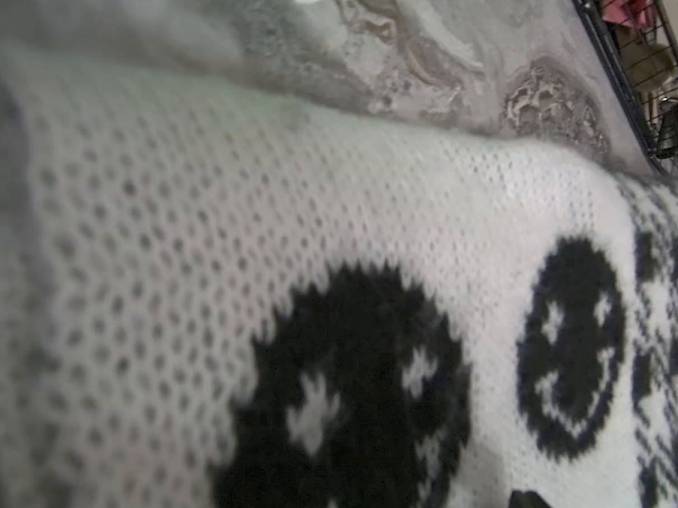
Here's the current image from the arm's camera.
Q: What's the depth of pixel (526, 99) in this frame in inches?
A: 7.2 in.
Q: How far does the camera sit from pixel (653, 92) in inches?
A: 9.3 in.
Q: what is distance of pixel (579, 279) to the camera
Measure in inches.
A: 4.8 in.
Q: Who's closer to the camera, pixel (524, 86) or pixel (115, 55)?
A: Pixel (115, 55).
Q: Is pixel (670, 72) at less than 20 in from the camera? (yes/no)
A: Yes.
Q: Give me the depth of pixel (385, 3). Measure in inches.
A: 5.6 in.
